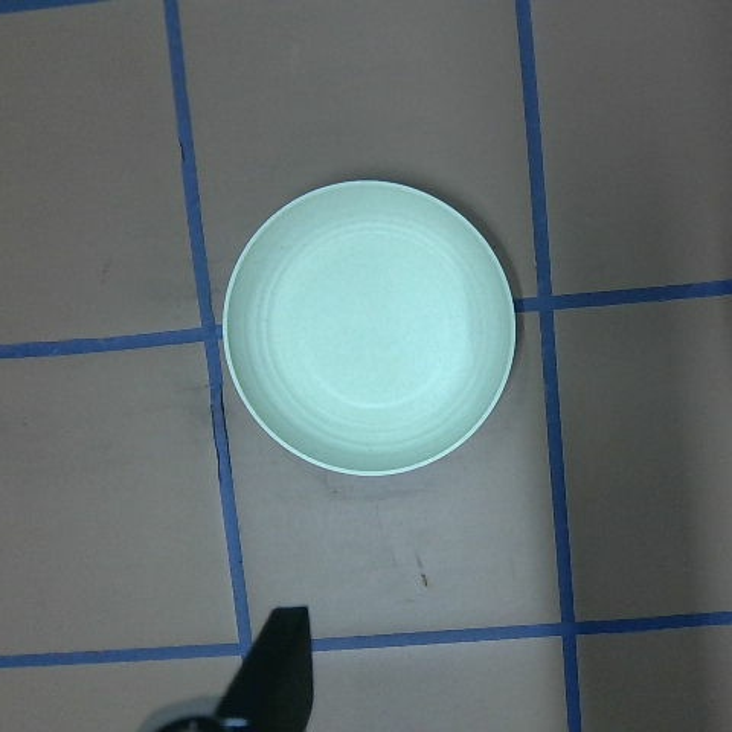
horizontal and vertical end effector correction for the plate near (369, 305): 8.2 centimeters left, then 6.6 centimeters up
